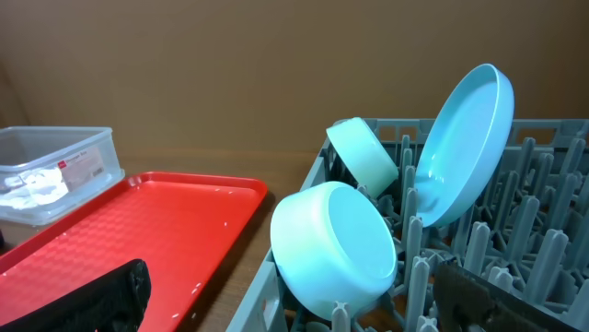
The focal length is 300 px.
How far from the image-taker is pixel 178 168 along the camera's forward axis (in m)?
0.644

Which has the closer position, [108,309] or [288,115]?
[108,309]

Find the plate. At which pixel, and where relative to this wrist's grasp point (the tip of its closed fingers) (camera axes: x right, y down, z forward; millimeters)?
[465, 142], offset (210, -63, 263)

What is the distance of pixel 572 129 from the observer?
42.2 centimetres

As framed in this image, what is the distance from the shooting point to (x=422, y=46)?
51.0cm

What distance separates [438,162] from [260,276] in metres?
0.307

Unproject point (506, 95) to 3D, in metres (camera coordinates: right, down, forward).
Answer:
(0.183, -0.060, 0.252)

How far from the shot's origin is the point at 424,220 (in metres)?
0.313

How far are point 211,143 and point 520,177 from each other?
60.4 cm

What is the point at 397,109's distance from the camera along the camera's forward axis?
0.569 m

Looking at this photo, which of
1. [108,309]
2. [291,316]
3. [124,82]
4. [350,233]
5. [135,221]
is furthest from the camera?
[124,82]

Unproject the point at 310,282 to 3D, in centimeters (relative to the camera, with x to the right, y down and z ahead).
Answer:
(1.3, 8.2, 20.9)

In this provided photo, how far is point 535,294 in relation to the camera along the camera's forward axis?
0.847 ft

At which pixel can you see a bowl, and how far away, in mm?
(336,243), 210 mm

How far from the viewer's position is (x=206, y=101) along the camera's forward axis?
26.64 inches

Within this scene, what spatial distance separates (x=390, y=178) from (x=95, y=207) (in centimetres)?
48.3

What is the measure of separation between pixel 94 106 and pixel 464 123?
2.758 ft

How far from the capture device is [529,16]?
0.450 m

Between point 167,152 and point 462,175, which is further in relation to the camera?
point 167,152
